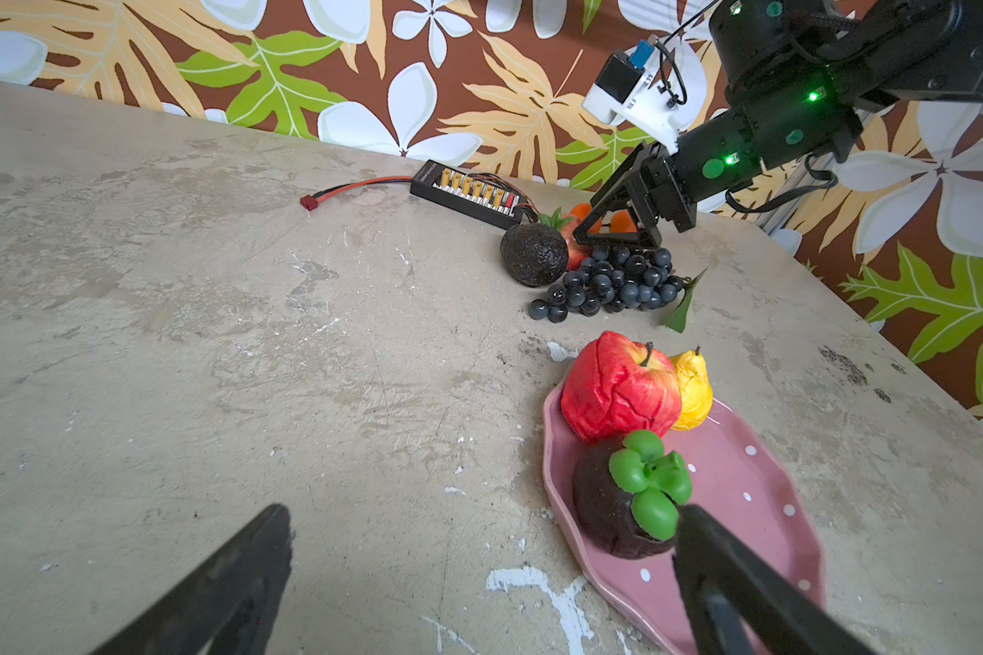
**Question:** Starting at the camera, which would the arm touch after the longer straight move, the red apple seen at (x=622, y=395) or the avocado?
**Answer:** the avocado

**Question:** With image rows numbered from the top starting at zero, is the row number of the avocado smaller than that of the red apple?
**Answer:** yes

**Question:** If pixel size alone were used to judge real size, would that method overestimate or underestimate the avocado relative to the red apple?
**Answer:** underestimate

